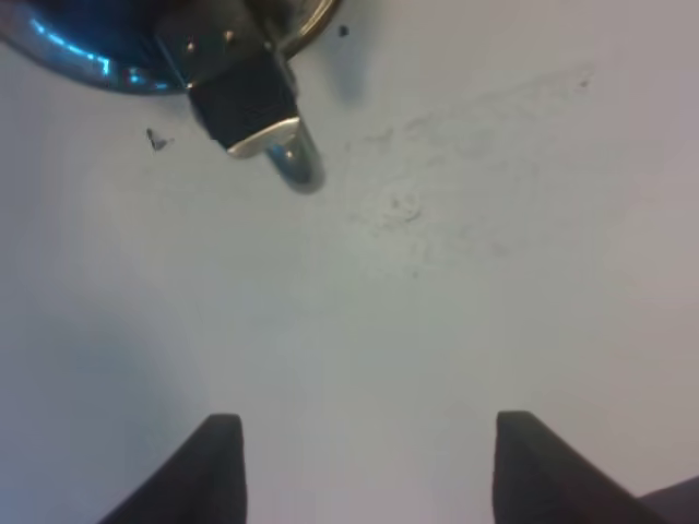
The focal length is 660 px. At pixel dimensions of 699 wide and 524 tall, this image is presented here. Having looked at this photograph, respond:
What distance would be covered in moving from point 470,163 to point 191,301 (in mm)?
109

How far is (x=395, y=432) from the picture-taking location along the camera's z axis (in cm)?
27.1

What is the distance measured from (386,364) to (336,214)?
6.5cm

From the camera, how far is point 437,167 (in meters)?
0.23

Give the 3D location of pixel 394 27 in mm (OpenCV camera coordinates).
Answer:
(14, -71, 206)

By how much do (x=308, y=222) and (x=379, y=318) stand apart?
0.154ft

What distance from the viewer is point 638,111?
0.23 metres

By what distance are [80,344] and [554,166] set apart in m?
0.18

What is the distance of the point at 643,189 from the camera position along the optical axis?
9.35 inches

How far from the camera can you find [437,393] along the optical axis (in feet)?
0.87

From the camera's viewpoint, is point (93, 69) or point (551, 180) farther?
point (551, 180)

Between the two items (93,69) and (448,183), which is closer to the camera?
(93,69)

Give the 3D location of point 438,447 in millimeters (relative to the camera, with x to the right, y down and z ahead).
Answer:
(38, 78, 277)

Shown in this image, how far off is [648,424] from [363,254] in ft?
0.49

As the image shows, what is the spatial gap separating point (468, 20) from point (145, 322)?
150mm

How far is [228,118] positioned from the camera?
0.395ft

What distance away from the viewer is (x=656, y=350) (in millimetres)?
268

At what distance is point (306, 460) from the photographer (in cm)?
27.3

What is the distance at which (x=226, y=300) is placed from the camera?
0.24 m

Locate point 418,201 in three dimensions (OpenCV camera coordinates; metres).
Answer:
(0.024, -0.020, 0.230)
